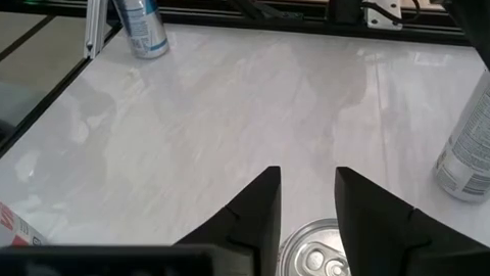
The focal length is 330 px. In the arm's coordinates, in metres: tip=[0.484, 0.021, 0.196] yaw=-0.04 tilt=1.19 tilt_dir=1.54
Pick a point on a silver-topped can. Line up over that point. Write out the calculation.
Silver-topped can: pixel (320, 265)
Where the gripper would land: (303, 270)
Gap right in the picture ≈ 0.007 m
Gap up in the picture ≈ 0.001 m
Picture right, in the arm's axes = (cos(yaw), sin(yaw)) = (cos(-0.04), sin(-0.04)) = (0.999, -0.040)
Picture up, in the arm's axes = (-sin(yaw), cos(yaw)) = (0.040, 0.999)
Move = gap right × picture right + gap up × picture up = 0.007 × (0.999, -0.040) + 0.001 × (0.040, 0.999) = (0.007, 0.001) m
Target = tip + move = (0.484, 0.021) + (0.007, 0.001) = (0.491, 0.022) m
Length of the move = √(0.007² + 0.001²) = 0.007 m
Already lined up (within 0.02 m)? 0.007 < 0.02, so yes
